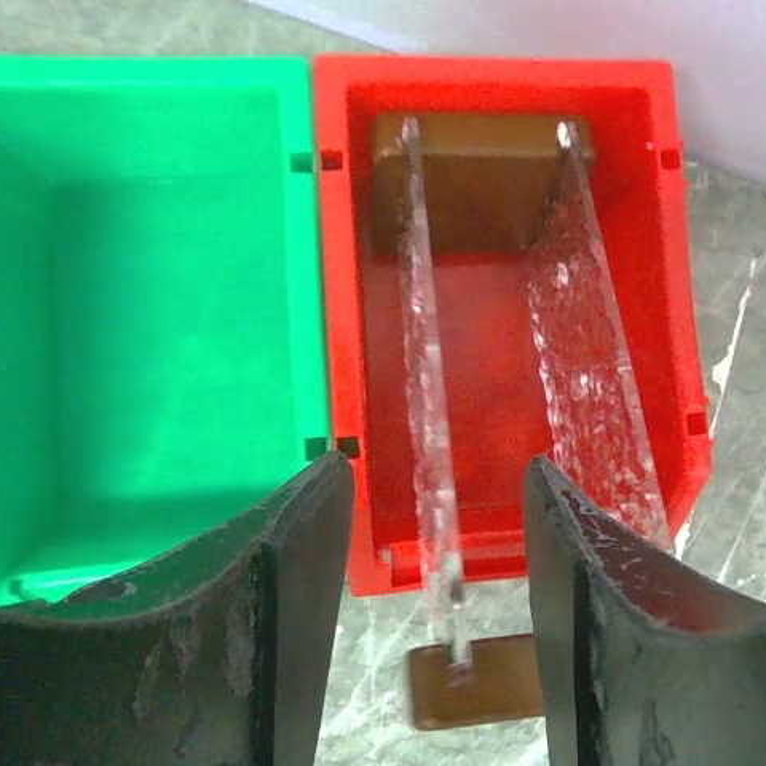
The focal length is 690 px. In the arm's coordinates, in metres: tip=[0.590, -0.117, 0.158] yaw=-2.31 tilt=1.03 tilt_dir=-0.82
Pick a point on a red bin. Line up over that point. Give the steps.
Red bin: at (498, 94)
Where the gripper would land: (402, 473)
Offset right in the image ~ 0.023 m
Offset up in the image ~ 0.121 m
Image right, in the arm's axes = (cos(yaw), sin(yaw)) = (cos(-2.31), sin(-2.31)) = (-0.674, -0.739)
Image up, in the arm's axes = (-sin(yaw), cos(yaw)) = (0.739, -0.674)
Move = offset right * image right + offset up * image up = 0.023 * (-0.674, -0.739) + 0.121 * (0.739, -0.674) = (0.074, -0.099) m
Goal = tip + move = (0.590, -0.117) + (0.074, -0.099) = (0.664, -0.216) m
Length of the move = sqrt(0.074**2 + (-0.099)**2) = 0.124 m
Lined up to begin with (within 0.02 m)? 0.124 >= 0.02, so no
